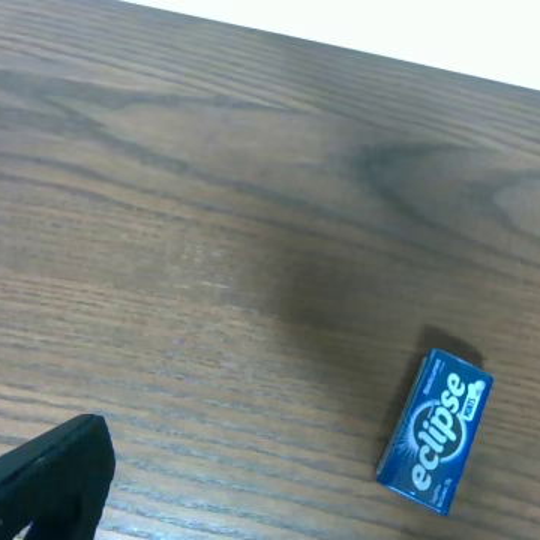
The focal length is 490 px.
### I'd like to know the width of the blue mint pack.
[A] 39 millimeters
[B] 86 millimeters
[A] 39 millimeters

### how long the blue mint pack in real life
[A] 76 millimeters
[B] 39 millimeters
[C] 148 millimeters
[A] 76 millimeters

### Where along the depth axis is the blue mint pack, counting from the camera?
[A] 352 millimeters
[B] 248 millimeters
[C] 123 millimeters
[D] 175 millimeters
[B] 248 millimeters

